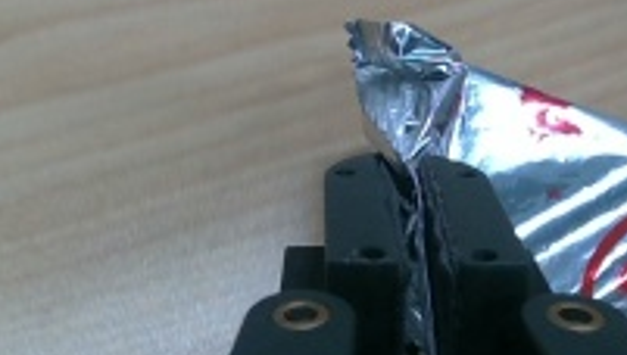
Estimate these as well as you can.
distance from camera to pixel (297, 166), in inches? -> 5.5
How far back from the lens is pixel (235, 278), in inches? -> 4.9
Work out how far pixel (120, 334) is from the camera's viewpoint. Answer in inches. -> 4.6
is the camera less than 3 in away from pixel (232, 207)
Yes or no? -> no
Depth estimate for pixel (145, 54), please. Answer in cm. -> 15.1
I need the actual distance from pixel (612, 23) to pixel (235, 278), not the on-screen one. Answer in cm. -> 12.5
